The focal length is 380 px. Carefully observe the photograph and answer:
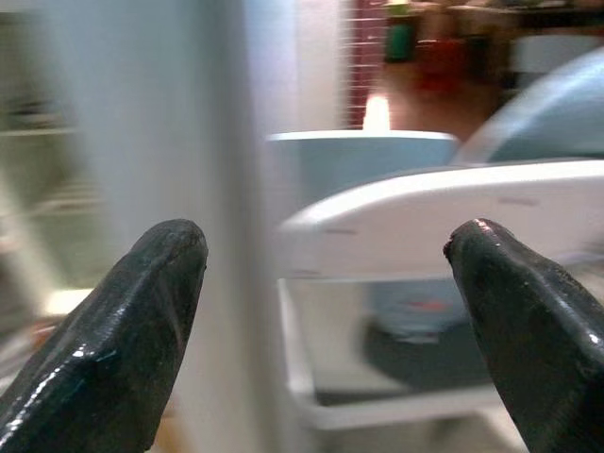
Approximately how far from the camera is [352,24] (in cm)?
91.8

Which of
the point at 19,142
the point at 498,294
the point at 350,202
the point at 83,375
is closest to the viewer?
the point at 83,375

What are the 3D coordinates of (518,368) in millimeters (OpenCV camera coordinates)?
(42, 27, 72)

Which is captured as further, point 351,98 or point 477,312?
point 351,98

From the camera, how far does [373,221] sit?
26.9cm

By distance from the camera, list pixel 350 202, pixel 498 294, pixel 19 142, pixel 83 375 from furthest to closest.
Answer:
pixel 19 142
pixel 350 202
pixel 498 294
pixel 83 375

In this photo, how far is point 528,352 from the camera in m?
0.069

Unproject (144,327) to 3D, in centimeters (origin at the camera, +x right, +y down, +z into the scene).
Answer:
(-2.7, 1.8, 6.5)

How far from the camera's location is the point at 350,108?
3.384 ft

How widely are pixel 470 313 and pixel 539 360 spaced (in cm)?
2.6

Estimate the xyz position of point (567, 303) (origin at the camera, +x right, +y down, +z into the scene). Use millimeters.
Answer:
(45, 13, 63)

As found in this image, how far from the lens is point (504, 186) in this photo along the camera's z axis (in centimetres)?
26.9

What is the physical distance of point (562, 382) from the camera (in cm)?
6.1

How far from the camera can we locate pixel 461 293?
0.097 metres

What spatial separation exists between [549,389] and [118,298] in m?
0.075

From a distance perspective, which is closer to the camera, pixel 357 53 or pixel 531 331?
pixel 531 331

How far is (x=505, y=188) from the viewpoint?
0.270 m

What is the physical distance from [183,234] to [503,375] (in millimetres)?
76

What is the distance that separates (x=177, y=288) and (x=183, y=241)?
1.1 cm

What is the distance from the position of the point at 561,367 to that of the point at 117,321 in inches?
2.85

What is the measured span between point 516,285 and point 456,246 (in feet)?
0.089

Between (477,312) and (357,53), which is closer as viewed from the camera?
(477,312)

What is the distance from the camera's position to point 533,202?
281 millimetres
